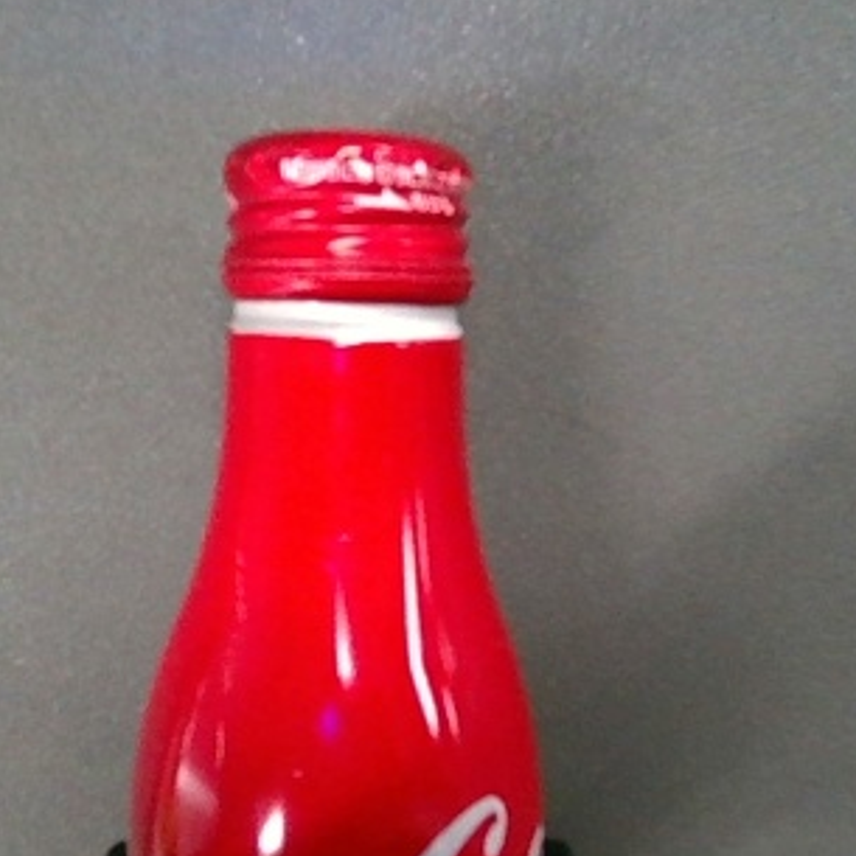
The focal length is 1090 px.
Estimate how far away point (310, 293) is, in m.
0.11
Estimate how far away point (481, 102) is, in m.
0.14
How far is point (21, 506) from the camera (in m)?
0.15
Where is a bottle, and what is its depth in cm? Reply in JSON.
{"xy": [335, 781], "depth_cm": 10.4}
